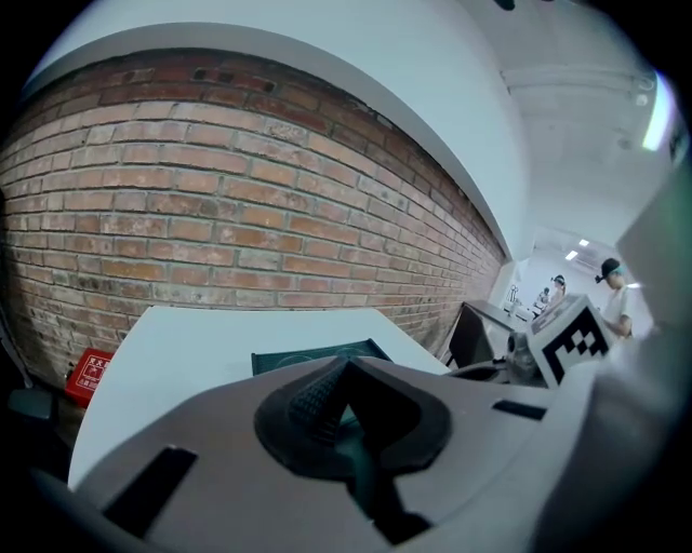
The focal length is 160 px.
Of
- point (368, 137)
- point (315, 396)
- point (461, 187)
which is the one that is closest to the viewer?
point (315, 396)

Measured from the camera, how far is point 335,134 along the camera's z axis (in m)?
0.38

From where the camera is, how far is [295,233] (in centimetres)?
43.7

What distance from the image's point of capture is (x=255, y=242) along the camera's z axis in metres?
0.39

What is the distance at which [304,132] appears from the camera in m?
0.34

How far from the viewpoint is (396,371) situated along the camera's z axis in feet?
0.27

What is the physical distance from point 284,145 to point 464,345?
4.490 feet

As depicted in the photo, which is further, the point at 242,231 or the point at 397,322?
the point at 397,322

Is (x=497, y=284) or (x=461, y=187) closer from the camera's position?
(x=461, y=187)

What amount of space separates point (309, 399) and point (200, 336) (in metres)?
0.40

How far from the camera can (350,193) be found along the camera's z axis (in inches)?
18.51

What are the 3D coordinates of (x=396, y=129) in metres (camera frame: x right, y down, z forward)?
(0.177, -0.522, 0.447)

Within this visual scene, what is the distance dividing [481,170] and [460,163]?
9.37 inches

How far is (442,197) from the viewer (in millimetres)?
683

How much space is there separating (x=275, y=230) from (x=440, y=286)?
993mm

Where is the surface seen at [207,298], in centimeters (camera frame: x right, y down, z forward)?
(-38.5, 6.2, 37.1)

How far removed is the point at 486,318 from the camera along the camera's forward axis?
3.723 feet
